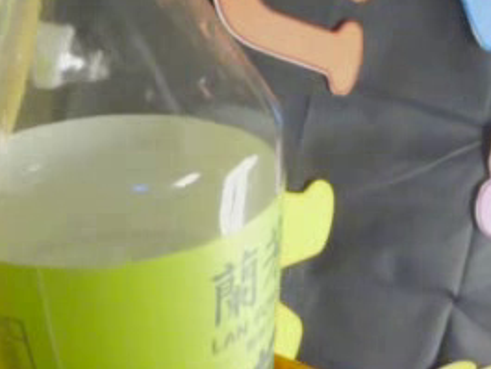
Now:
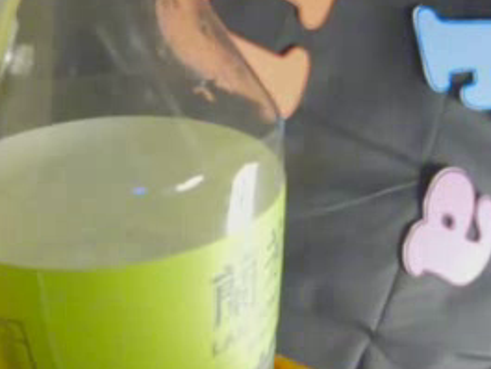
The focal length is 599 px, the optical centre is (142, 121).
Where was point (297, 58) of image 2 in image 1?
[350, 32]
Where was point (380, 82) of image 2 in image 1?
[433, 46]
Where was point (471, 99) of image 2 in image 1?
out of view
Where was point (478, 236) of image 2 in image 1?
out of view
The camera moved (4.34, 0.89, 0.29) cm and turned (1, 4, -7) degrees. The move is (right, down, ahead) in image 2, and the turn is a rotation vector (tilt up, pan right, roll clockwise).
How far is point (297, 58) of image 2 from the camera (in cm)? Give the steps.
Same point in image 1: (350, 32)
Lens distortion: too large to triangulate
Depth by eye ≈ 91.5 cm
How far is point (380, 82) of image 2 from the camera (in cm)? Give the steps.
Same point in image 1: (433, 46)
Lens distortion: too large to triangulate
Depth by eye ≈ 96.5 cm
